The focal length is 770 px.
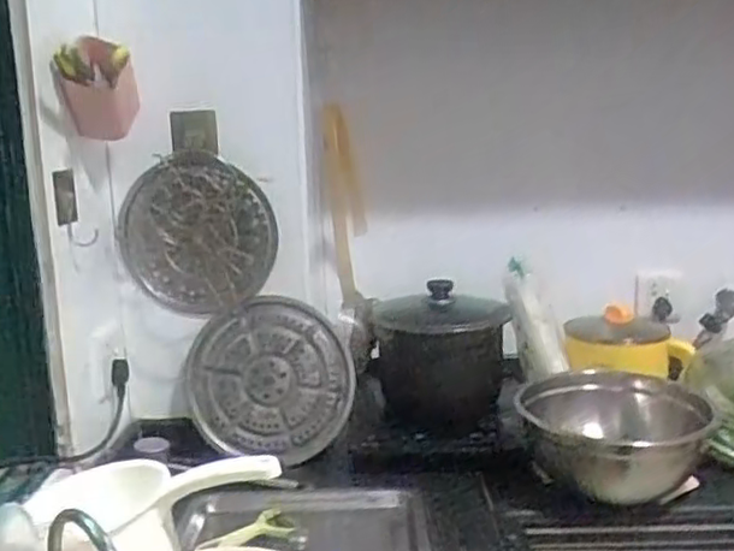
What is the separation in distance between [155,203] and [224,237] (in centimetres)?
10.3

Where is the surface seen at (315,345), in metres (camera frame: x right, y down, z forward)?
(-0.074, 0.102, 1.116)

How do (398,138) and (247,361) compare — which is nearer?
(247,361)

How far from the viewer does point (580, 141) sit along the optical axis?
1509 mm

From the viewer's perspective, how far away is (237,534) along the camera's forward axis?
0.88 m

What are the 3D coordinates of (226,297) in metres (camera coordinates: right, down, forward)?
(-0.201, 0.032, 1.103)

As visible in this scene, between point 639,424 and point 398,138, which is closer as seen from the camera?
point 639,424

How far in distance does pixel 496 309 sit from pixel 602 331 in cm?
18.2

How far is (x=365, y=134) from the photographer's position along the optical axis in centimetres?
130.0

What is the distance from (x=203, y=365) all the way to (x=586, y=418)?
543mm

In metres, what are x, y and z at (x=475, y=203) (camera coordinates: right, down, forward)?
(0.206, -0.136, 1.455)

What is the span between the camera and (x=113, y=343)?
3.395 ft

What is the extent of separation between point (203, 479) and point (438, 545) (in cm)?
27.4

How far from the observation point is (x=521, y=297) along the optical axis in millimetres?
1111

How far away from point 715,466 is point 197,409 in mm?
707

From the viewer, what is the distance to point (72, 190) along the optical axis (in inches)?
34.87

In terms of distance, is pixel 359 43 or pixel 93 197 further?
pixel 359 43

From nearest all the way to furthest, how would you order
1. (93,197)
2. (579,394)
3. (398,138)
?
(93,197) < (579,394) < (398,138)

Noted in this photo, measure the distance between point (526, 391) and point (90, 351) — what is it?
586mm

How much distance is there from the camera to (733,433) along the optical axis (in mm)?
1031

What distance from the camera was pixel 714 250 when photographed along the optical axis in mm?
1434

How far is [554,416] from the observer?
1.04 m

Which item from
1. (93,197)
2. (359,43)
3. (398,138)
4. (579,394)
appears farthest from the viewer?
(398,138)
